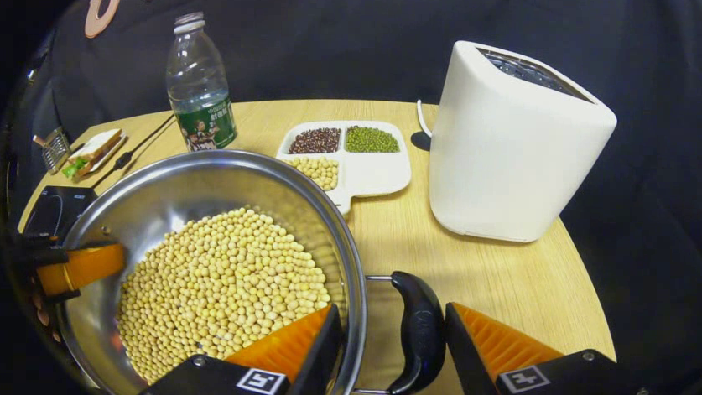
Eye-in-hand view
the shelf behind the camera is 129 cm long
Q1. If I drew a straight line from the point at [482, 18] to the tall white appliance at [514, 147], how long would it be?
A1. About 42.1 cm.

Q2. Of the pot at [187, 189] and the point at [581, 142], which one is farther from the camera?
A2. The pot at [187, 189].

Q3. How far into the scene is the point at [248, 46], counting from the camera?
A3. About 45.0 cm.

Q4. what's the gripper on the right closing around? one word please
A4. handle

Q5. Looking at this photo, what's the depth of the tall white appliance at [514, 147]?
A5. About 15.2 cm.

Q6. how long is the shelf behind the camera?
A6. 129 cm

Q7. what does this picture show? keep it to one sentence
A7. a robot's orange-padded grippers are at a big metal pot of dried beans on a wooden table, with a few other items around it.

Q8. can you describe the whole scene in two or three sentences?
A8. a shiny metal pot full of pale yellow beans sits on a light wooden table, with orange and black gripper fingers around it. behind it are a plastic bottle with a green label, a white divided dish of beans and a tall white appliance. there's also a sandwich-like item at the far left, and the background is dark fabric.

